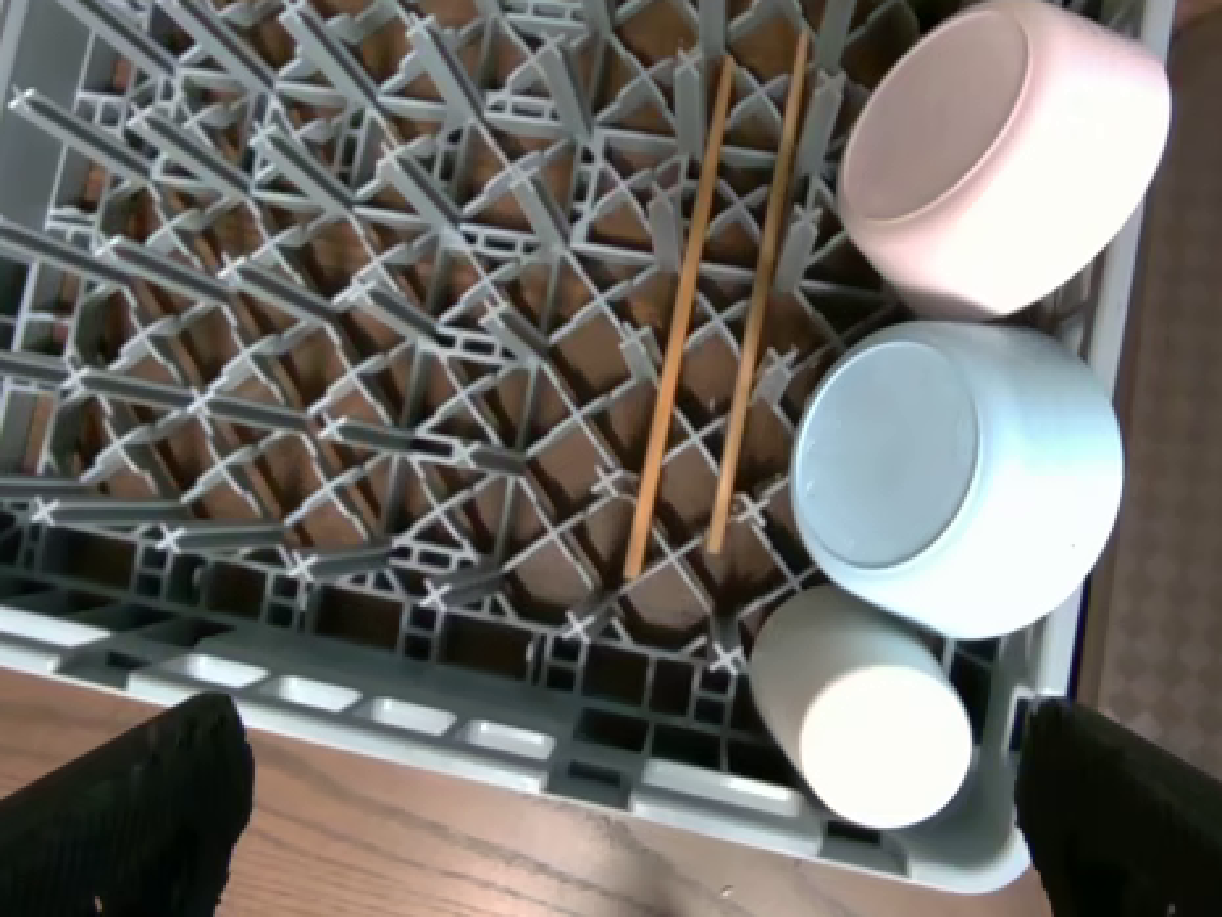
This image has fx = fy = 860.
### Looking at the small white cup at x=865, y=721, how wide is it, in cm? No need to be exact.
6 centimeters

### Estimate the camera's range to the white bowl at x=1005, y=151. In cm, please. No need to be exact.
27 centimeters

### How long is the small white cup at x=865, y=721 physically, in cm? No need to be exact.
10 centimeters

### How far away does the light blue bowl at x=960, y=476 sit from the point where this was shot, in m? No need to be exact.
0.27 meters

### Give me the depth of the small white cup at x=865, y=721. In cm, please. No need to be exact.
28 centimeters

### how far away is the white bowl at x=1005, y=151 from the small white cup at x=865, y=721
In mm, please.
190 millimeters

